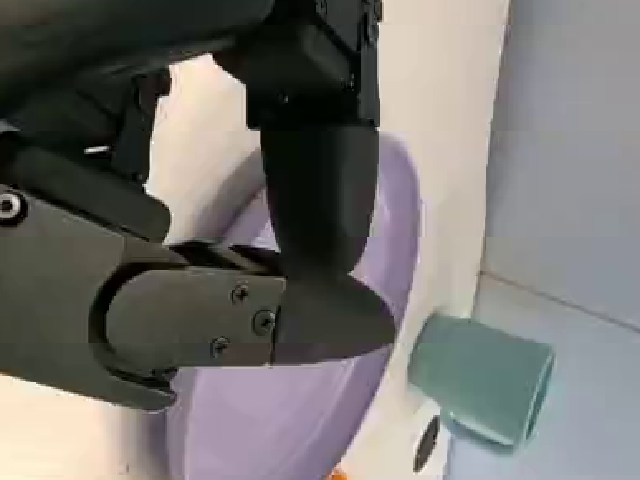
The Euclidean distance from the teal mug at 482,373 to the lavender plate at 291,451 measures 21.2 centimetres.
In this image, the depth of the teal mug at 482,373 is roughly 53.3 centimetres.
From the viewpoint of this photo, the spot at pixel 427,57 is 42.1 centimetres away.
The spot at pixel 457,196 appears at a camera distance of 57.0 centimetres.
The distance between the camera and the lavender plate at 291,451 comes out to 37.7 centimetres.
In this image, the depth of the spot at pixel 439,96 is roughly 45.8 centimetres.
